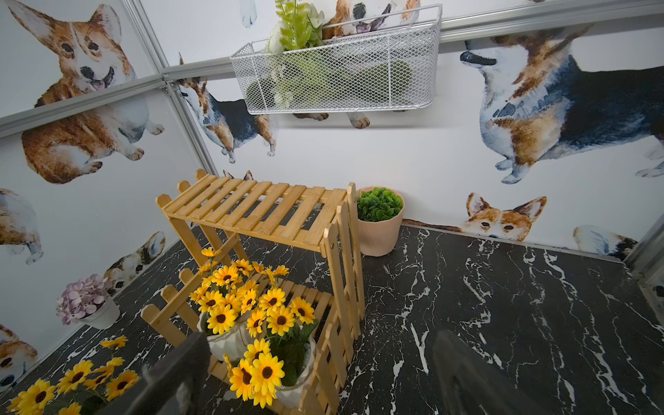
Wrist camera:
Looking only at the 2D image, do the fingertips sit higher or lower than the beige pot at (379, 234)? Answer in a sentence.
The fingertips are lower in the 2D image.
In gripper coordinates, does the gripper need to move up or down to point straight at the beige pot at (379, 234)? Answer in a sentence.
For pointing at the beige pot at (379, 234), the required vertical shift in the gripper frame is down.
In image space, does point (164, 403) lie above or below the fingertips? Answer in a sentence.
Point (164, 403) appears below the fingertips in the image.
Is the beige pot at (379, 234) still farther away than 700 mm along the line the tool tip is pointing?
no
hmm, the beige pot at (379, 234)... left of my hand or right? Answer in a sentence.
To grasp the beige pot at (379, 234), the jaws have to slide right.
